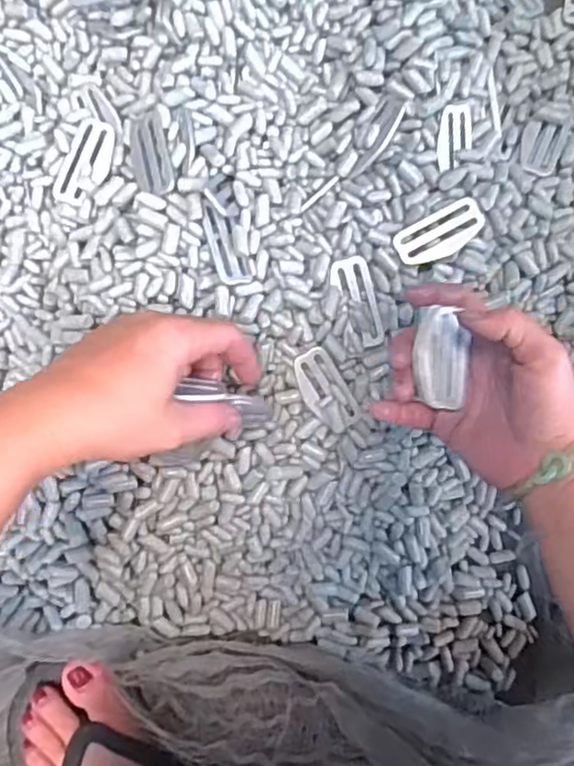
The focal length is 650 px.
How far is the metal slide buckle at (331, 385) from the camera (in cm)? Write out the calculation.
Edges: (301, 354), (347, 429)
True span ≈ 5.8 cm
Span in the image = √((347 - 301)² + (429 - 354)²) = 88 px
Depth = focal length · true span / span in the image = 650 · 5.8 / 88 = 42.8 cm
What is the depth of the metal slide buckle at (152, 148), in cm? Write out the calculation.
Edges: (142, 115), (162, 195)
True span ≈ 5.3 cm
Span in the image = √((162 - 142)² + (195 - 115)²) = 82 px
Depth = focal length · true span / span in the image = 650 · 5.3 / 82 = 42.0 cm
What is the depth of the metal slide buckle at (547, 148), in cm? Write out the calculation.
Edges: (543, 121), (543, 176)
True span ≈ 3.9 cm
Span in the image = 176 - 121 = 55 px
Depth = focal length · true span / span in the image = 650 · 3.9 / 55 = 46.1 cm
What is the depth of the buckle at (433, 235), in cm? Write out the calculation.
Edges: (399, 258), (483, 213)
True span ≈ 6.2 cm
Span in the image = √((483 - 399)² + (258 - 213)²) = 95 px
Depth = focal length · true span / span in the image = 650 · 6.2 / 95 = 42.4 cm
